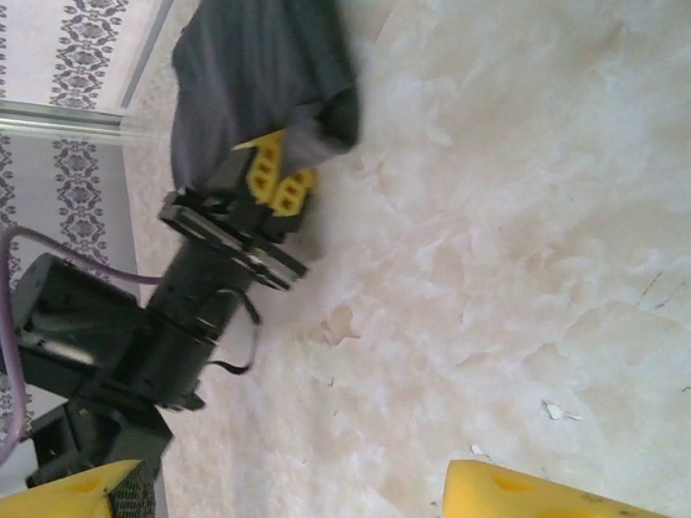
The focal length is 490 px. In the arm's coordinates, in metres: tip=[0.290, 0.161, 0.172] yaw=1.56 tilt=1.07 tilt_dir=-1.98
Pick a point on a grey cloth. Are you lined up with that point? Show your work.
Grey cloth: at (263, 66)
Where the gripper would land, going straight down: (674, 373)
Error right in the picture ~ -0.243 m
Error up in the picture ~ 0.175 m
Picture right, in the arm's axes = (cos(yaw), sin(yaw)) = (cos(1.56), sin(1.56)) = (0.011, 1.000)
Picture up, in the arm's axes = (-sin(yaw), cos(yaw)) = (-1.000, 0.011)
Move = error right * picture right + error up * picture up = -0.243 * (0.011, 1.000) + 0.175 * (-1.000, 0.011) = (-0.178, -0.241) m
Target = tip + move = (0.290, 0.161) + (-0.178, -0.241) = (0.112, -0.080) m
Distance to move = sqrt((-0.178)**2 + (-0.241)**2) = 0.300 m
Lined up (within 0.02 m)? 0.300 >= 0.02, so no
